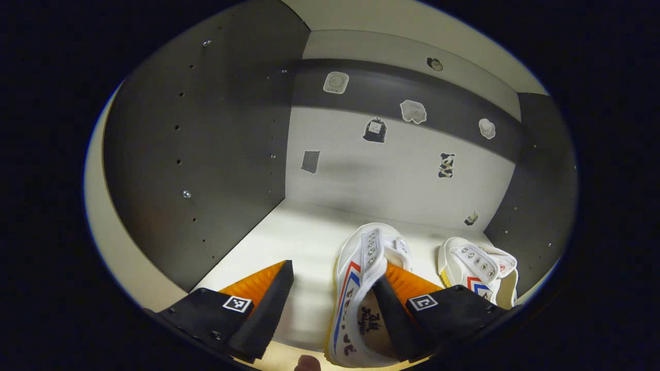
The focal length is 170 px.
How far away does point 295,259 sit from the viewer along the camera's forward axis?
0.19 meters

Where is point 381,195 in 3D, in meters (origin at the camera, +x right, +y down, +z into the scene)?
(0.097, 0.017, 0.293)

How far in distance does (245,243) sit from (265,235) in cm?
3.4

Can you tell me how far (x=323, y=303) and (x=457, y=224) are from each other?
1.120 feet

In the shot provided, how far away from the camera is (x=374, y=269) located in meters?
0.11

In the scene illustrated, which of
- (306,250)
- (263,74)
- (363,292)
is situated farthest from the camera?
(306,250)

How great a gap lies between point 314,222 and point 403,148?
0.20m

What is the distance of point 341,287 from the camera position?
0.399 ft

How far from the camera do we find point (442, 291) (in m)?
0.06

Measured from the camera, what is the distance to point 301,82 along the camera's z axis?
22.0 cm

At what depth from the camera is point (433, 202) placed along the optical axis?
0.904 feet

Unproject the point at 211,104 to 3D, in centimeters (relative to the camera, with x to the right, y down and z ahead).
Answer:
(-10.2, -8.2, 10.0)

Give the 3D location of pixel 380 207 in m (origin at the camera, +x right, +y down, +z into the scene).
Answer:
(0.101, 0.044, 0.305)

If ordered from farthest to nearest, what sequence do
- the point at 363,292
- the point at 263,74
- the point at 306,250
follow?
the point at 306,250, the point at 263,74, the point at 363,292

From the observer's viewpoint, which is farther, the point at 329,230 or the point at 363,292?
the point at 329,230

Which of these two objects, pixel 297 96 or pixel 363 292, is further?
pixel 297 96

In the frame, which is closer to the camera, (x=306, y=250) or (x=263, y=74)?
(x=263, y=74)

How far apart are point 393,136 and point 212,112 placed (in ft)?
0.81

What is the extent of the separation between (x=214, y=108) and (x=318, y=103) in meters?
0.17

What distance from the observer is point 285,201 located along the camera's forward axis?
32.4 cm

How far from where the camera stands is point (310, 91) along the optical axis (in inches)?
8.89

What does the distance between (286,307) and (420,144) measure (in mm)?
309

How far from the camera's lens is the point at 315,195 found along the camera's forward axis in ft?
1.06
